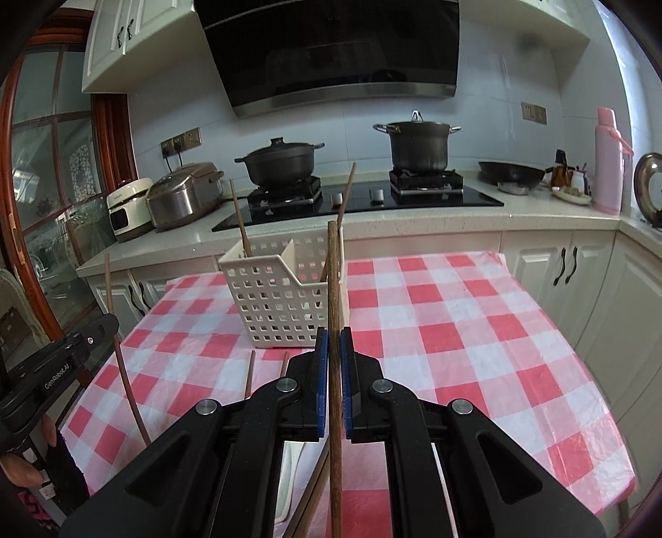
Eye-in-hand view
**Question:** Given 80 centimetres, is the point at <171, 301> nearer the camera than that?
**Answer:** Yes

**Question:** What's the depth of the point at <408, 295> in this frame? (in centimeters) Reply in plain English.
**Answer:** Close to 43.4 centimetres.

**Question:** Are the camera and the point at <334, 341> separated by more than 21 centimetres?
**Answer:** No

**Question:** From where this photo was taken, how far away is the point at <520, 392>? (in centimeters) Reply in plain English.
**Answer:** It's about 21.7 centimetres away.

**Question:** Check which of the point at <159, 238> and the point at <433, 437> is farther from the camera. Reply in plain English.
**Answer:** The point at <159, 238> is farther.

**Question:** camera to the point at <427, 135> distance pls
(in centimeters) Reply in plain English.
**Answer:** It's about 62.8 centimetres away.

